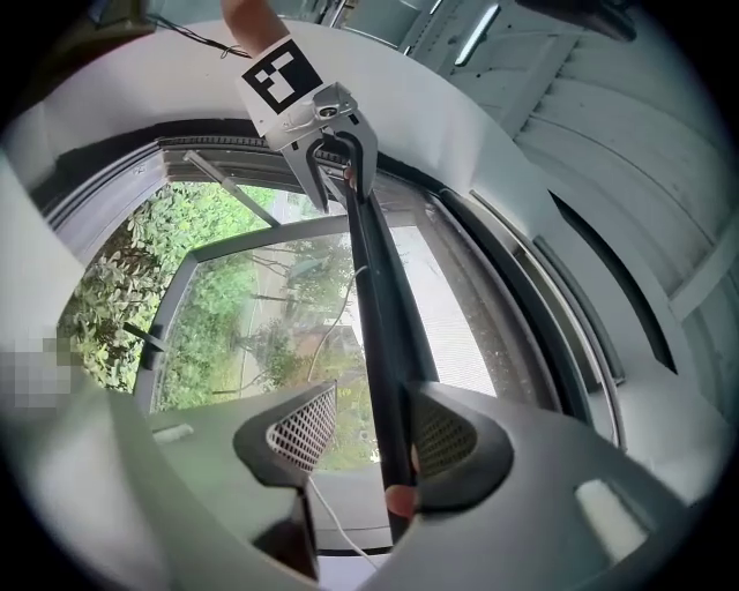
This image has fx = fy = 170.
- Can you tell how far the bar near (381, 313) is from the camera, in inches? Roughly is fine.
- 5 in
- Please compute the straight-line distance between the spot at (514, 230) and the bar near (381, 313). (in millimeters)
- 446 mm
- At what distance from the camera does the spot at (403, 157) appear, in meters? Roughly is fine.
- 0.37 m
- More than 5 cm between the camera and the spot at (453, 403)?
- yes
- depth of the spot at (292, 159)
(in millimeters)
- 163 mm
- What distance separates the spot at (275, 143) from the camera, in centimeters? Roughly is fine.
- 14 cm
